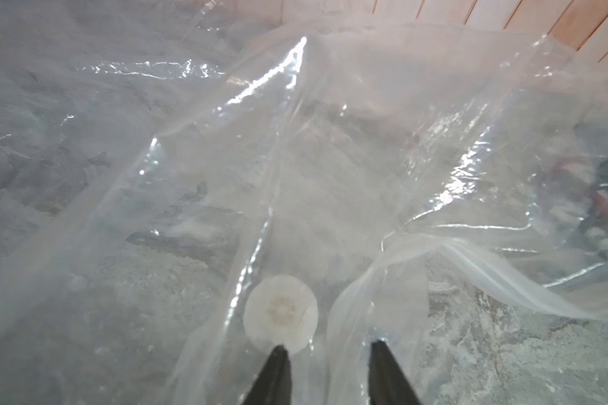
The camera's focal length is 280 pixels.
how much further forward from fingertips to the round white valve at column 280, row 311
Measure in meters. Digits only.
0.089
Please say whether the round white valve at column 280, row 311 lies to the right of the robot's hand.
No
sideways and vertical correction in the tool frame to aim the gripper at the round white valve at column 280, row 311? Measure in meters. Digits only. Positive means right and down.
-0.038, 0.081
